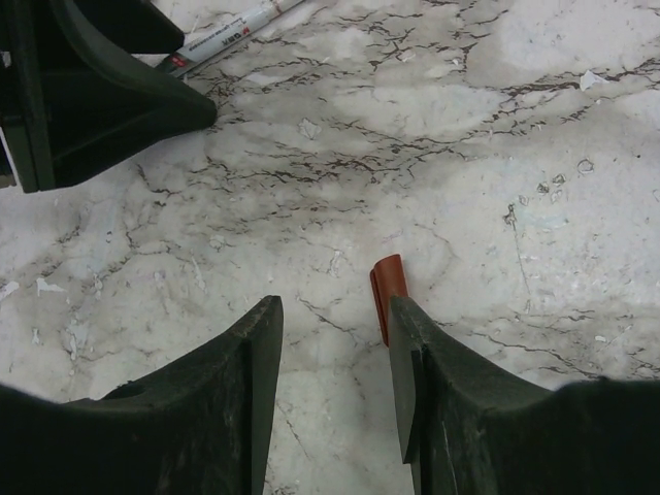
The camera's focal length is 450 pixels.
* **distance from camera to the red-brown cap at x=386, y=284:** 18 centimeters
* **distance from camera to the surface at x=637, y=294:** 16 centimeters
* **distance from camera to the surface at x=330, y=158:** 21 centimeters
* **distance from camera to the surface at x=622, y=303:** 16 centimeters
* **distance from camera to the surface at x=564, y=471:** 4 centimeters
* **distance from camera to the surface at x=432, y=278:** 18 centimeters
